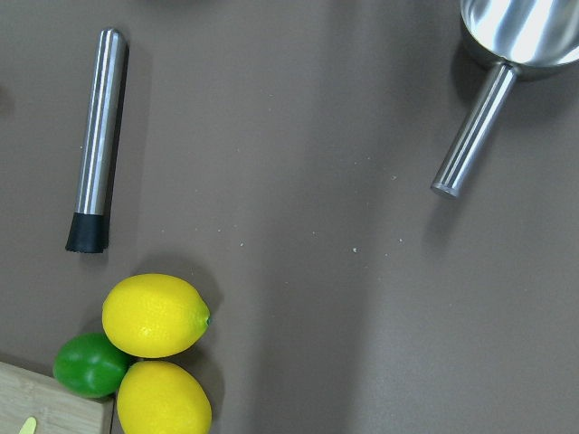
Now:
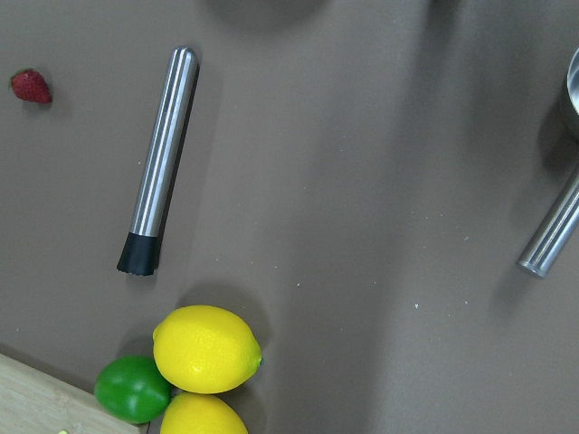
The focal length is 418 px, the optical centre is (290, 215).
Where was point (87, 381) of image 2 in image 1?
[52, 367]
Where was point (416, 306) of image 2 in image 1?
[355, 249]
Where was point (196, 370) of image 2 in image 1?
[145, 334]
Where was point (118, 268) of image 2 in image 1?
[67, 248]
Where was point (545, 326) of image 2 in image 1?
[479, 253]
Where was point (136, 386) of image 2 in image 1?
[92, 360]
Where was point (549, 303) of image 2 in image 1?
[480, 230]
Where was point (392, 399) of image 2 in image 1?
[341, 344]
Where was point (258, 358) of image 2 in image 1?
[204, 317]
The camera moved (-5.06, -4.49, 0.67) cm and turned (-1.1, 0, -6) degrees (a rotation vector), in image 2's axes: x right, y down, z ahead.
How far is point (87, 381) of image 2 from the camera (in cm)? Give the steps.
Match in image 1: (52, 367)
Lens distortion: small
Without the rotation = (52, 367) rotated by (1.1, 0, 6) degrees = (39, 333)
Disparity in x = 39 - 87 = -48 px
Pixels from centre = 39 - 290 = -251 px
Depth = (focal length * move right - pixels from centre * move ahead) / disparity = (418 * (-5.06) - (-251) * 0.67) / (-48) = (-2115.08 - (-168.17)) / (-48) = -1946.91 / (-48) = 40.6 cm
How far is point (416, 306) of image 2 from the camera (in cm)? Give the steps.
Match in image 1: (355, 249)
Lens distortion: small
Without the rotation = (355, 249) rotated by (1.1, 0, 6) degrees = (351, 248)
Disparity in x = 351 - 416 = -65 px
Pixels from centre = 351 - 290 = 61 px
Depth = (focal length * move right - pixels from centre * move ahead) / disparity = (418 * (-5.06) - 61 * 0.67) / (-65) = (-2115.08 - 40.87) / (-65) = -2155.95 / (-65) = 33.2 cm
